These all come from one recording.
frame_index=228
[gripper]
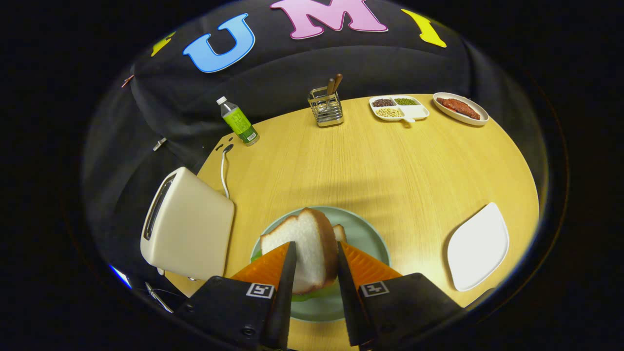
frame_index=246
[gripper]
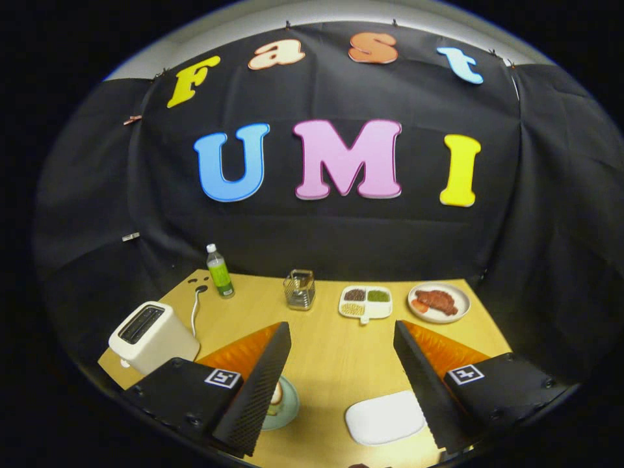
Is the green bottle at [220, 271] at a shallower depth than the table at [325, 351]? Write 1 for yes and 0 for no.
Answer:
0
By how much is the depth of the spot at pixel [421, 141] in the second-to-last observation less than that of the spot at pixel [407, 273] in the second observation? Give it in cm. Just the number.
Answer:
48.1
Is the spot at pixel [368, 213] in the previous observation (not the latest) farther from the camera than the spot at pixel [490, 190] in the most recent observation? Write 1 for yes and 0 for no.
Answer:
0
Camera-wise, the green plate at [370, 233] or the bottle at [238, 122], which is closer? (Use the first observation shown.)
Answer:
green plate
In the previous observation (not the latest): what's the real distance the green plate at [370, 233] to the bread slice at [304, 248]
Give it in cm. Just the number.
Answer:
10.2
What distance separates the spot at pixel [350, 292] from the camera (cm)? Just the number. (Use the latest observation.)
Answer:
63.5
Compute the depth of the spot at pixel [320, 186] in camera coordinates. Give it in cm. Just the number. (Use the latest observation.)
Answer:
69.3
